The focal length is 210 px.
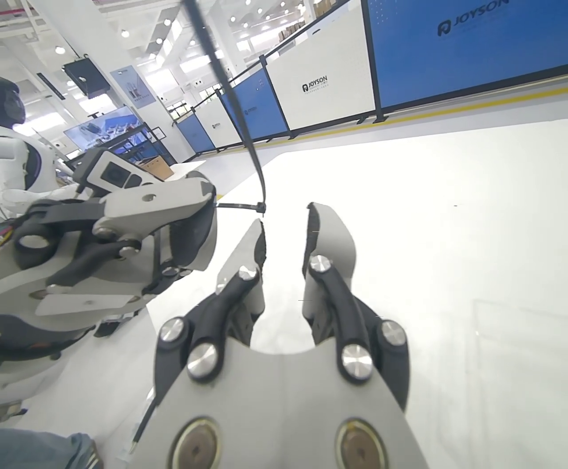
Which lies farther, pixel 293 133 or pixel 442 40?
pixel 293 133

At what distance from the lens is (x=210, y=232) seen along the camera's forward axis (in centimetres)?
10.4

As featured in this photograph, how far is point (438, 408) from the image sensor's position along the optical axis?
136 mm

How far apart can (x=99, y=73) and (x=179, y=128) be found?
1.29m

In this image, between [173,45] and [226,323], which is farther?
[173,45]

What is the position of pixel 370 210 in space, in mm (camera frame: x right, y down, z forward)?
(132, -22, 316)

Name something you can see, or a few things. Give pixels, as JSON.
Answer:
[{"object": "black zip tie", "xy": [259, 207]}]

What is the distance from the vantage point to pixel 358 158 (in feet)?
1.47

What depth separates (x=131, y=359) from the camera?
121.5 cm

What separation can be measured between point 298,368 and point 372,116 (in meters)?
2.61

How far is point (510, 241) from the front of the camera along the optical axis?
0.656 feet

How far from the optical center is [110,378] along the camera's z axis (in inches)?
46.57

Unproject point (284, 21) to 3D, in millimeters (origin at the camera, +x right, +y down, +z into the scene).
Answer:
(-79, -4674, 4608)

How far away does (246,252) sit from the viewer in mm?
100

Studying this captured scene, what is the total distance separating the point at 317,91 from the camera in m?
2.33

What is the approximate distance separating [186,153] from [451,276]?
15.562ft

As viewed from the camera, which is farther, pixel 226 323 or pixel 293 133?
pixel 293 133

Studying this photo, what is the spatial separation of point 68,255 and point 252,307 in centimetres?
9.5
